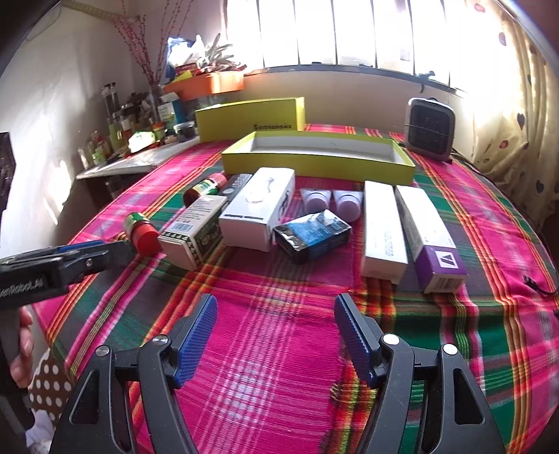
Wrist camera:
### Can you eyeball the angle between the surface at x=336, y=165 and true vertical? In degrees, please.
3°

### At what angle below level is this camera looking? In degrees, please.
37°

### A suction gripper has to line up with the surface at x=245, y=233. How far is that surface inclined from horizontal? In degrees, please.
86°

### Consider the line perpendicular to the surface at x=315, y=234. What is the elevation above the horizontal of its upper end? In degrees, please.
87°

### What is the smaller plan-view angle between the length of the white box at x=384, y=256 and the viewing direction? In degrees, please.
21°

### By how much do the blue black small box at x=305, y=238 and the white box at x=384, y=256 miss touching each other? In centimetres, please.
1.1 cm

